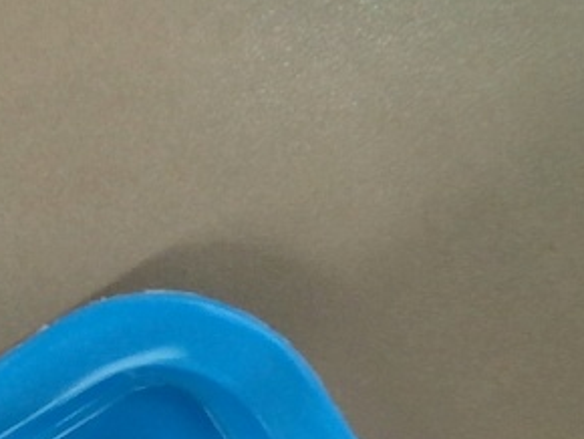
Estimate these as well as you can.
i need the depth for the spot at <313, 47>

The spot at <313, 47> sits about 181 mm away.

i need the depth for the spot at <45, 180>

The spot at <45, 180> sits about 172 mm away.

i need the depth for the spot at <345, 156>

The spot at <345, 156> sits about 183 mm away.

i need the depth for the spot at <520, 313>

The spot at <520, 313> sits about 192 mm away.

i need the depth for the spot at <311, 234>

The spot at <311, 234> sits about 183 mm away.

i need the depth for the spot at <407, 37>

The spot at <407, 37> sits about 185 mm away.

